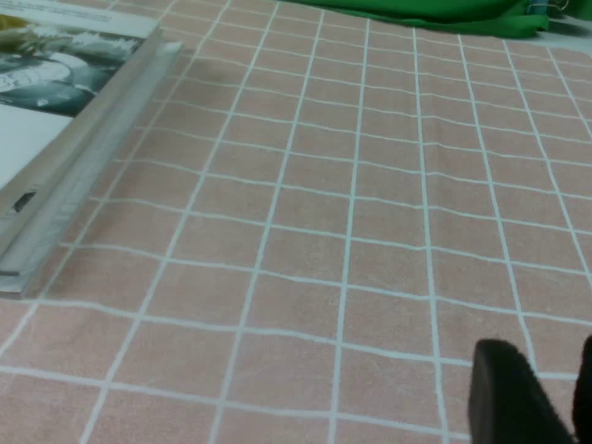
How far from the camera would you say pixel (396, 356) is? It's roughly 304mm from the lens.
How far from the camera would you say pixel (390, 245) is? It's roughly 376mm from the lens.
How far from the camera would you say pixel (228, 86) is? It's roughly 524mm from the lens.
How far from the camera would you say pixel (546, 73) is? It's roughly 640mm from the lens.
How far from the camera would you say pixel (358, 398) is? It's roughly 281mm from the lens.
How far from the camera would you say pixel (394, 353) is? It's roughly 304mm from the lens.
